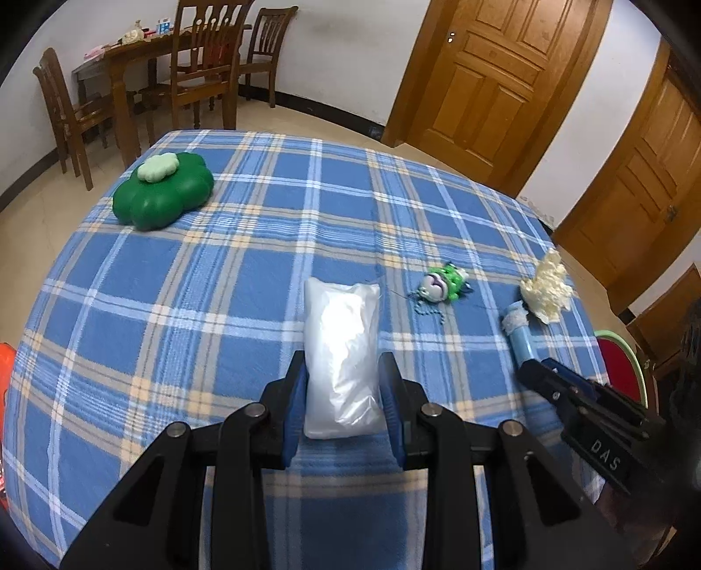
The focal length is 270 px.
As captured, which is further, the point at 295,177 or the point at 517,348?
the point at 295,177

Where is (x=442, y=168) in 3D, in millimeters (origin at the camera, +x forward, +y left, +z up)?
(1666, -663, 848)

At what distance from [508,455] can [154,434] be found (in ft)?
0.50

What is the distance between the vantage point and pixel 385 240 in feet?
0.71

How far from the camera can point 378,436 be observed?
127mm

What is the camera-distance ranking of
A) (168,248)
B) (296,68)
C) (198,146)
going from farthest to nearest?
1. (296,68)
2. (198,146)
3. (168,248)

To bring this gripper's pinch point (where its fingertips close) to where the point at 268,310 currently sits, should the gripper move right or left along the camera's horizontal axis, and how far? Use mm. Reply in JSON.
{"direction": "left", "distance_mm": 47}

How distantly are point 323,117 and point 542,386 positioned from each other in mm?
2151

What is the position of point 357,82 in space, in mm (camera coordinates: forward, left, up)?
(1452, -69, 1431)

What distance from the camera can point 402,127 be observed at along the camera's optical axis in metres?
1.61

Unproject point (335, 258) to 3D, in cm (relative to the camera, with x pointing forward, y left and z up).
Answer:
(19.2, 0.8, 2.3)

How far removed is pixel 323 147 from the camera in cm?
29.2

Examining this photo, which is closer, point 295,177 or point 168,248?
point 168,248

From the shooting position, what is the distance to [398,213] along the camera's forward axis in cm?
24.2

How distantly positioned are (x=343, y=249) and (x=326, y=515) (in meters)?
0.17

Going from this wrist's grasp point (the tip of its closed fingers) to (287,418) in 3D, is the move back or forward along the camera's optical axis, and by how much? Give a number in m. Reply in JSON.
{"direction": "back", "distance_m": 0.055}

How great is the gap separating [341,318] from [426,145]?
202.1cm

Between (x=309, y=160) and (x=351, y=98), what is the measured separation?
1.78 m

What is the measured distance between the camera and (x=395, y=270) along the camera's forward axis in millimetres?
198

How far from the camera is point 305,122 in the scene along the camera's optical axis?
1.68 meters

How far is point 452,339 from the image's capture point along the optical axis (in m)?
0.17

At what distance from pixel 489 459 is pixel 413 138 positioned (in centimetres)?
209.7

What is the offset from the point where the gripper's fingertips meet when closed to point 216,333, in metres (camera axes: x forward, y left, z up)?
(0.010, 0.074, 0.010)

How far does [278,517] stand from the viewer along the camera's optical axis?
92 millimetres

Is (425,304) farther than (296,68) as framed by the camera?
No

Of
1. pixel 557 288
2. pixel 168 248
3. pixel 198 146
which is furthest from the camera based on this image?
pixel 198 146

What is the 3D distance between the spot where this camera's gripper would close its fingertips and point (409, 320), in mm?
62
